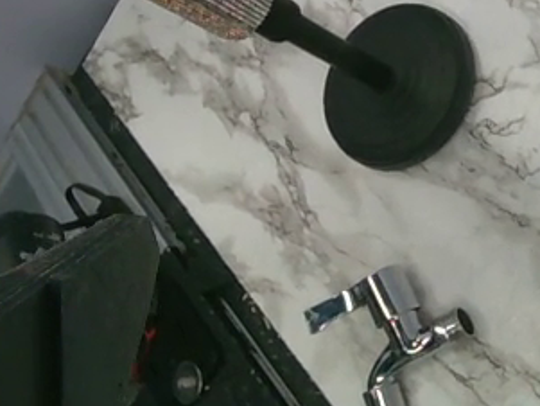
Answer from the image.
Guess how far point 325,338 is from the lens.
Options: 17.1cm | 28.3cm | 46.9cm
46.9cm
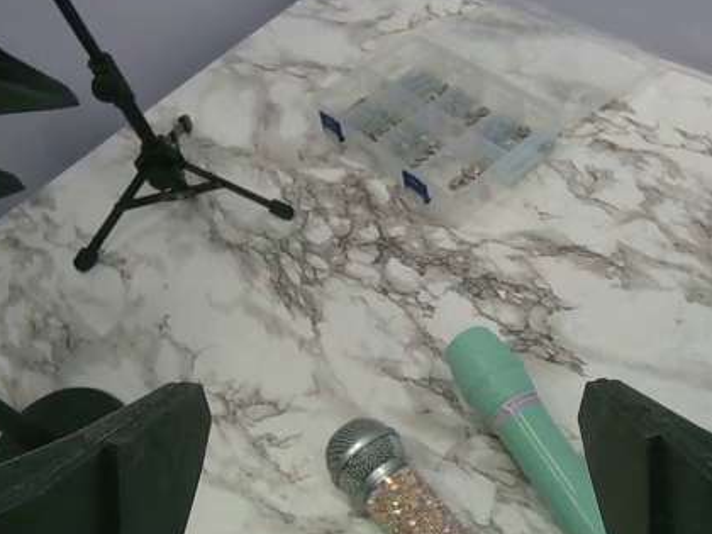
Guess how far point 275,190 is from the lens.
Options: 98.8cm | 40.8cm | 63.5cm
63.5cm
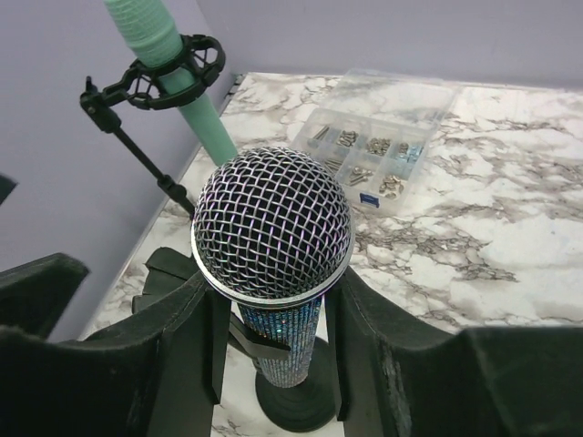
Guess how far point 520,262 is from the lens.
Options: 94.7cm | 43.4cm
43.4cm
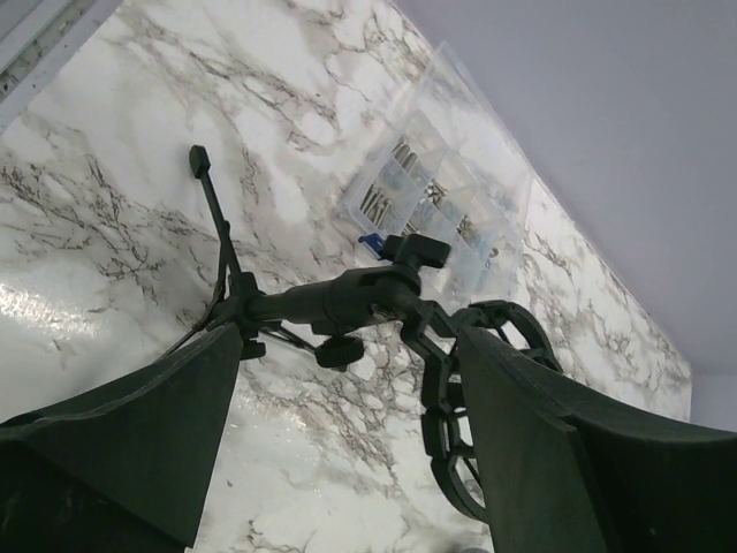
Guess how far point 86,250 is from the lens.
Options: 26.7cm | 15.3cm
26.7cm
